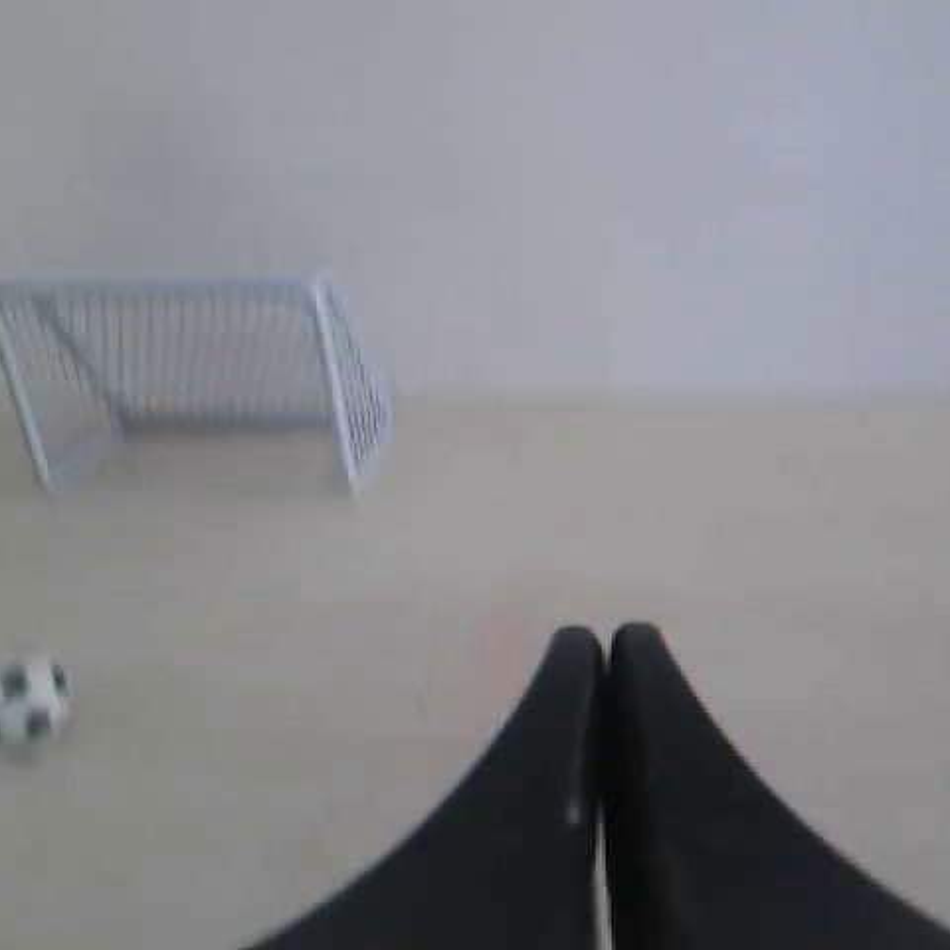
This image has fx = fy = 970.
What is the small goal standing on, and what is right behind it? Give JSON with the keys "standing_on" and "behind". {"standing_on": "a pale beige surface", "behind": "a plain grey-white wall"}
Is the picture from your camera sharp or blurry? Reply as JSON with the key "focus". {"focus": "blurry"}
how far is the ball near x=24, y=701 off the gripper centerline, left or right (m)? 0.253 m left
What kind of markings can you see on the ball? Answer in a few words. Black patches on white
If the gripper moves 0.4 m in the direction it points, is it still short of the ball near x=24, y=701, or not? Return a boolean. false
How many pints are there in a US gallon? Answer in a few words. Eight pints
